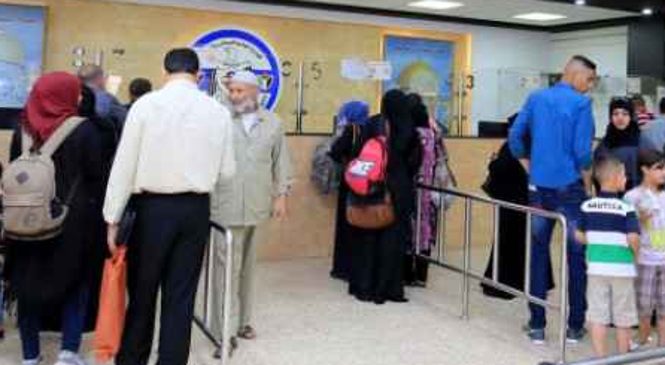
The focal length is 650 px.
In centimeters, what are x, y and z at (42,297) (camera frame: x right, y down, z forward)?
(-127, 50, 284)

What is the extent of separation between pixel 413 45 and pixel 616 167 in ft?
23.9

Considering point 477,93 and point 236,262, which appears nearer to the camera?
point 236,262

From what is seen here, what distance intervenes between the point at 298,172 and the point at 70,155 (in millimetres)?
2979

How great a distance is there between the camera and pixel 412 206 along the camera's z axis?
452 centimetres

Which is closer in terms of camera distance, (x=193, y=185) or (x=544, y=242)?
(x=193, y=185)

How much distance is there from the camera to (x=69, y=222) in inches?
112

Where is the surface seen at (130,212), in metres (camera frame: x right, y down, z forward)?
(-0.85, 0.12, 2.71)

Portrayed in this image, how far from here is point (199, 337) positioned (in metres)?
3.77

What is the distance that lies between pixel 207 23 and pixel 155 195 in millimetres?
6696

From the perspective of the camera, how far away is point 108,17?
8.34 metres

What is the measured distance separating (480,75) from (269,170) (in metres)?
4.12

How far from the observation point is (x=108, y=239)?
2744mm

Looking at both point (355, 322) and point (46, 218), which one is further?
point (355, 322)

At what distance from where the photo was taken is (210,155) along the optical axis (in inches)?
106

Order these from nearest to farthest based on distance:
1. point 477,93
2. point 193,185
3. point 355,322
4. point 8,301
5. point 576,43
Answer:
point 193,185 → point 8,301 → point 355,322 → point 477,93 → point 576,43

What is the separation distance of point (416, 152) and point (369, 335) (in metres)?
1.26

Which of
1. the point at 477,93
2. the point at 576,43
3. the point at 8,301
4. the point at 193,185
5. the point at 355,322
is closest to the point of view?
the point at 193,185

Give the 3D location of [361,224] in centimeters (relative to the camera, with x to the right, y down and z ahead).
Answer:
(19, 27, 431)

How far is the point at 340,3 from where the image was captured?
31.1ft

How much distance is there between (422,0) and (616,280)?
21.3ft

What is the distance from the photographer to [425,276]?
16.7 ft

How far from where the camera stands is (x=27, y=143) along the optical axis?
9.63 feet
